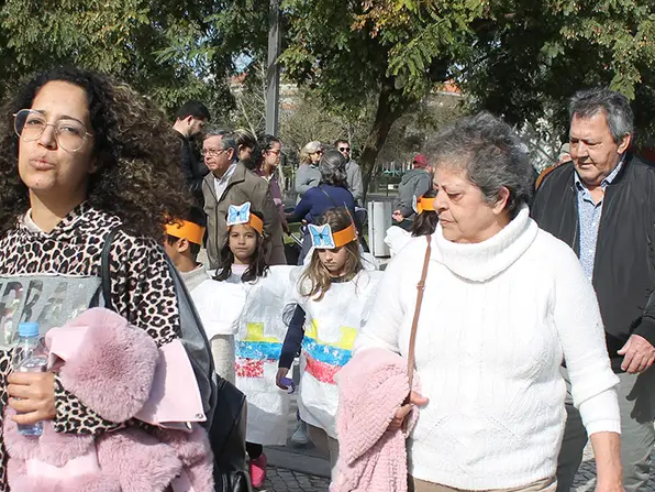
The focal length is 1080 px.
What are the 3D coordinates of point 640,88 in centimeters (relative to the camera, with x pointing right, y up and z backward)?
(611, 307, -2152)

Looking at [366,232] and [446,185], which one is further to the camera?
[366,232]

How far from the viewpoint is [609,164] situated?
427 cm

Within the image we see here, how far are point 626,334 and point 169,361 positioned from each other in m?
2.48

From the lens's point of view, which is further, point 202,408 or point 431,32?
point 431,32

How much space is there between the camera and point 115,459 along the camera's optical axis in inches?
87.2

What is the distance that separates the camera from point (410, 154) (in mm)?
57005

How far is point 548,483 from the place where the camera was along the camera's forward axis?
306 centimetres

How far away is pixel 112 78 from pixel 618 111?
234 cm

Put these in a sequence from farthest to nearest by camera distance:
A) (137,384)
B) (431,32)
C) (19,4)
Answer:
1. (19,4)
2. (431,32)
3. (137,384)

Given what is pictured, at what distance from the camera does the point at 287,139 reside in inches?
2098

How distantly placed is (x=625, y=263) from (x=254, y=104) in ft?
128

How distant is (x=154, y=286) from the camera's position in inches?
92.9

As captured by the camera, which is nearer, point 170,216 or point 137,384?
point 137,384

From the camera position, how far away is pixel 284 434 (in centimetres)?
621

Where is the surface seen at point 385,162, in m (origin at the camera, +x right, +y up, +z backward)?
(3.21, 4.65, -60.85)

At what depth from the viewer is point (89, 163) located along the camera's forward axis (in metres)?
2.48

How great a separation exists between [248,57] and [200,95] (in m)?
1.73

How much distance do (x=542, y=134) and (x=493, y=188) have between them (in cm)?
2441

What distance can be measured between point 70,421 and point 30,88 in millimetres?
811

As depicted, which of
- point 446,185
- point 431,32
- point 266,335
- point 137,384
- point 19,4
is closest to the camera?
point 137,384

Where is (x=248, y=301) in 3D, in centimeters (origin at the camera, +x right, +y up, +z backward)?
(-46, -32, -627)

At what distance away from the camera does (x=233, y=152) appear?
7994 mm
